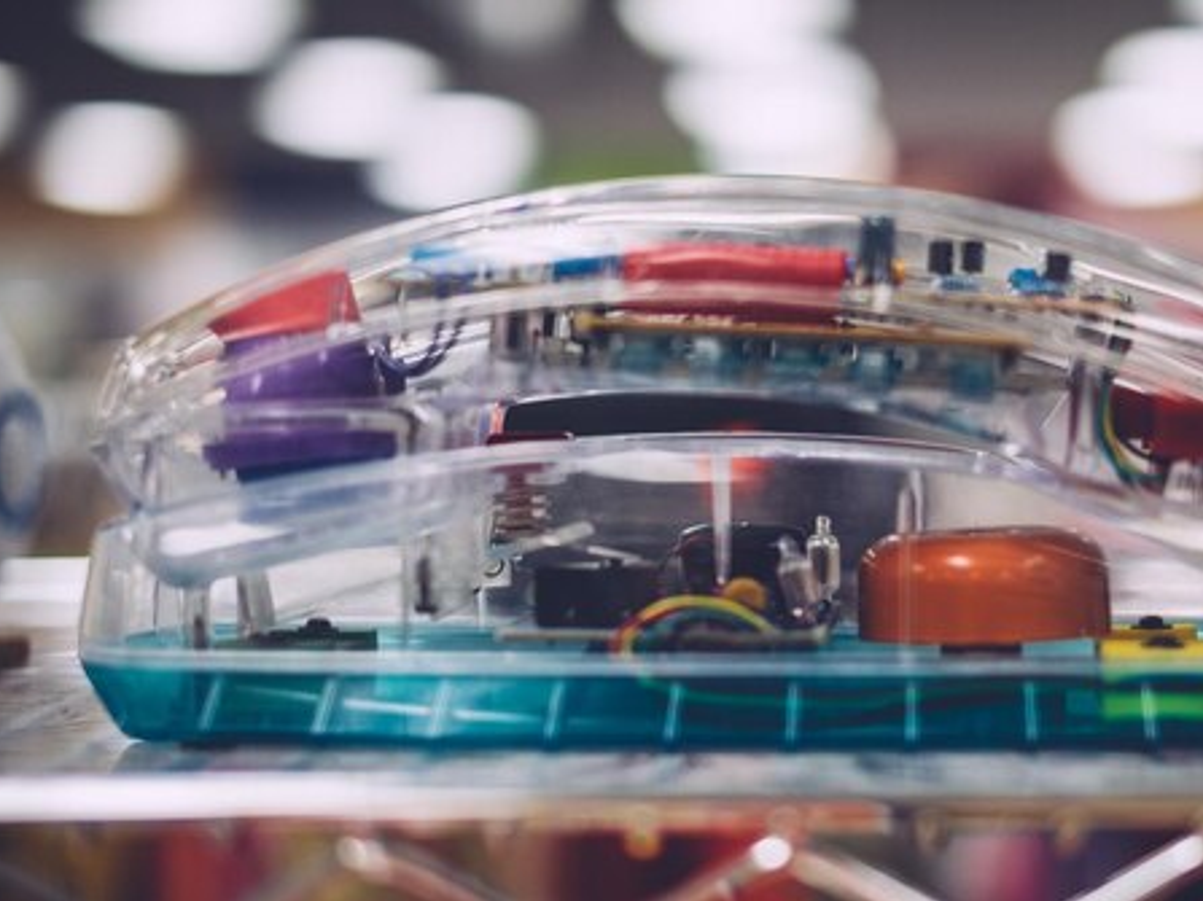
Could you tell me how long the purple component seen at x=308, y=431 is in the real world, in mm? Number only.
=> 32
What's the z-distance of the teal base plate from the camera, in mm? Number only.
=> 376
